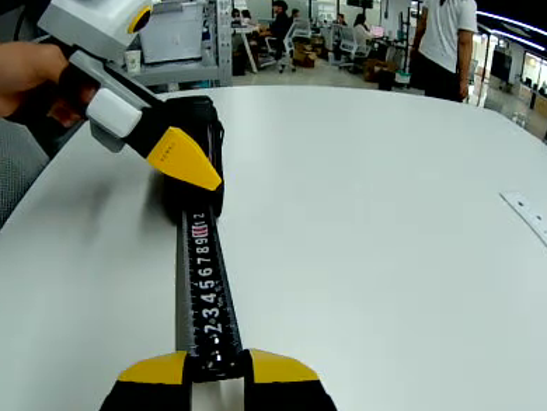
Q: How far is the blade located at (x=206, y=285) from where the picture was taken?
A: roughly 0.143 metres
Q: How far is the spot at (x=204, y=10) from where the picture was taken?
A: roughly 0.990 metres
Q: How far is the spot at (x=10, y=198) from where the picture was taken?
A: roughly 0.244 metres
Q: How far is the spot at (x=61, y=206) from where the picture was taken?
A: roughly 0.232 metres
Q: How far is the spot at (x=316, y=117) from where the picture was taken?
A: roughly 0.455 metres
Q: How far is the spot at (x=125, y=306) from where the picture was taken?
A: roughly 0.159 metres
